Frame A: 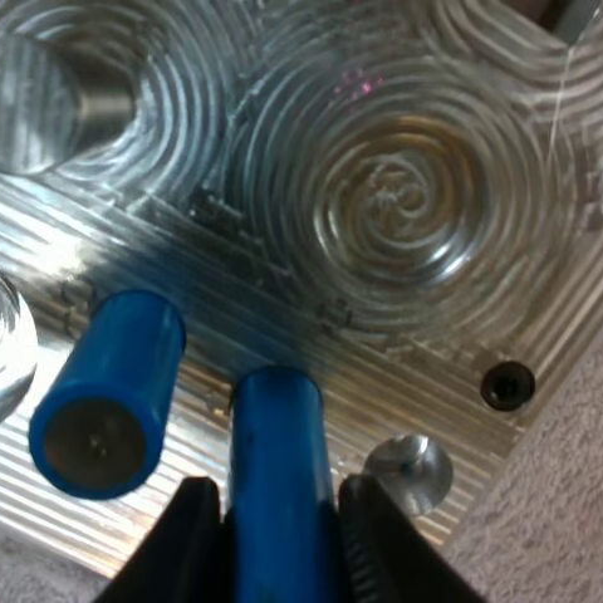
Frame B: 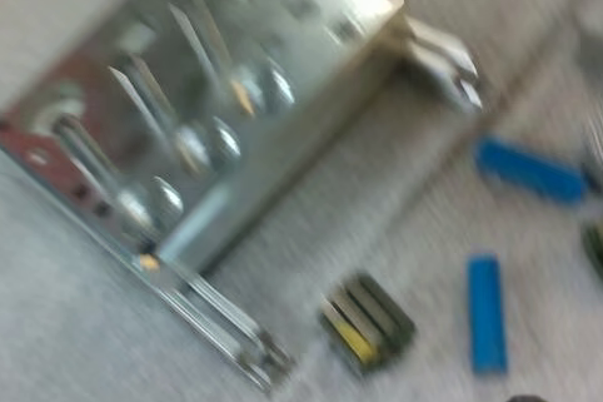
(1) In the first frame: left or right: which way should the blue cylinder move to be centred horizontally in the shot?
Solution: right
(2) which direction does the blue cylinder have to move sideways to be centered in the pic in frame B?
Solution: left
